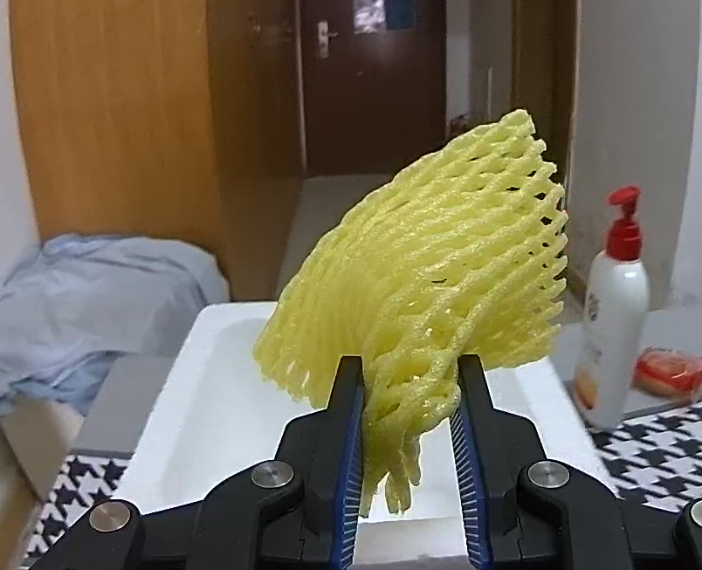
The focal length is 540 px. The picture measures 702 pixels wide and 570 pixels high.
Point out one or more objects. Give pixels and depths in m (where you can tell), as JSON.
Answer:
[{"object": "yellow foam net sleeve", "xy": [439, 271]}, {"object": "white foam box", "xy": [221, 411], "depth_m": 0.264}]

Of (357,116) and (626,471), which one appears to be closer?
(626,471)

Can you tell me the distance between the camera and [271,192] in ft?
7.459

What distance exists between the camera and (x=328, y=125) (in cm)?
372.7

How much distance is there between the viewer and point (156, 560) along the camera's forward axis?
0.069 m

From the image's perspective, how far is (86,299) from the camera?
116.2 cm

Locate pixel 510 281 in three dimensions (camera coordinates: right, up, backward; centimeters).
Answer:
(3.8, 0.0, -12.4)

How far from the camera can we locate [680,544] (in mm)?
61

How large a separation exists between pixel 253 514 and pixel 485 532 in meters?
0.035

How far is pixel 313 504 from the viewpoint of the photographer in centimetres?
7.9

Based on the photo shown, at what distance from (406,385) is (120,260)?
4.410ft

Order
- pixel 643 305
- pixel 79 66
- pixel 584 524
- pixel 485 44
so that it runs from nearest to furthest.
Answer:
pixel 584 524 < pixel 643 305 < pixel 79 66 < pixel 485 44

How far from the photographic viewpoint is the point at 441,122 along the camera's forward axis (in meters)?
3.728

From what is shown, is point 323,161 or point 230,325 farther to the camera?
point 323,161

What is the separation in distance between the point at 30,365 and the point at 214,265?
566mm

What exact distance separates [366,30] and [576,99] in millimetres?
2017

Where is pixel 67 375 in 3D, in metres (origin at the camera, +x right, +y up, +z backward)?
(-0.583, -0.196, -0.986)

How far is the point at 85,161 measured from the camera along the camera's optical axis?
1.316 meters
